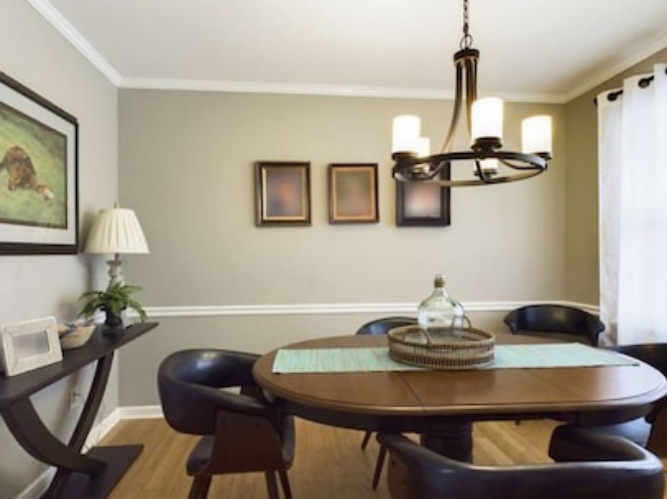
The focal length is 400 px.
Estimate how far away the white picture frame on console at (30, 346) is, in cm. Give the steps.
Opposite edges: (2, 350), (60, 341)
Real size ≈ 23.4 cm
Size in pixels = sqrt((60 - 2)^2 + (350 - 341)^2) = 59 px
Depth = focal length * real size / size in pixels = 400 * 23.4 / 59 = 158.6 cm
